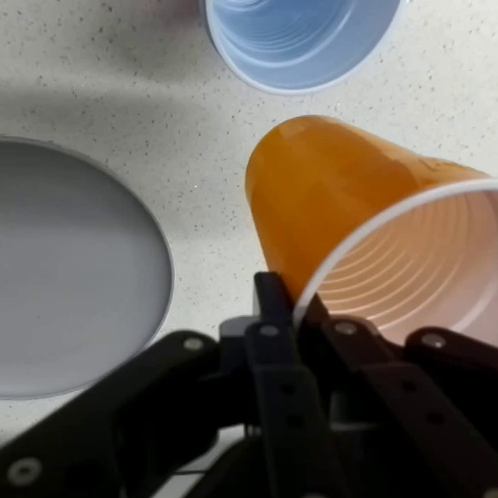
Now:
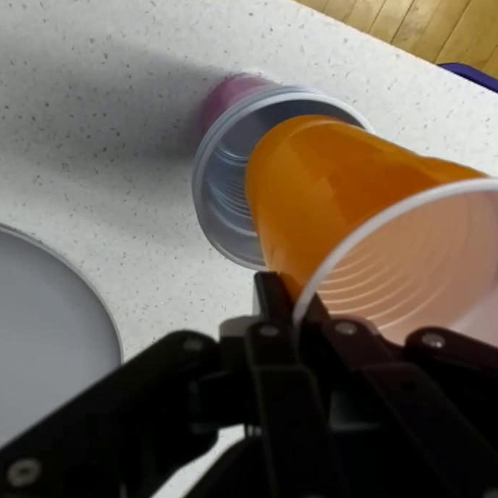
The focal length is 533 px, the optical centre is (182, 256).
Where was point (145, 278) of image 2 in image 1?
[173, 163]
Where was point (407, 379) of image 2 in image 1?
on the gripper
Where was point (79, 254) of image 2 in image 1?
[101, 152]
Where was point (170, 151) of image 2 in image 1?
[169, 15]
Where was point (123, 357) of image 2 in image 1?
[170, 251]
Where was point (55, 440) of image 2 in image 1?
on the gripper
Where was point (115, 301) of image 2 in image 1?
[148, 195]
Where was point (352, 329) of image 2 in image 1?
on the gripper
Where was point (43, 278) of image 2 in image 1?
[72, 186]
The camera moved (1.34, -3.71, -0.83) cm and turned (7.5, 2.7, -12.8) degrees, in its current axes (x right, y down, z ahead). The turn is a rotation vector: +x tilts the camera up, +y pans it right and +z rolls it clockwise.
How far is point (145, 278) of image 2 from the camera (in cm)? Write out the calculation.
Match in image 1: (173, 163)
Lens distortion: small
Without the rotation = (173, 163) rotated by (-7.5, -2.7, 12.8) degrees = (161, 231)
Parallax in y = 231 - 278 = -47 px
Pixels from centre = 231 - 256 = -25 px
Depth = (focal length * move down - pixels from centre * move ahead) / parallax = (533 * (-3.71) - (-25) * (-0.83)) / (-47) = (-1977.43 - 20.75) / (-47) = -1998.18 / (-47) = 42.5 cm
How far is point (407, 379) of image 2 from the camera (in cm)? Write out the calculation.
Match in image 1: it moves with the camera, so can't triangulate
Depth by eye: about 10.2 cm
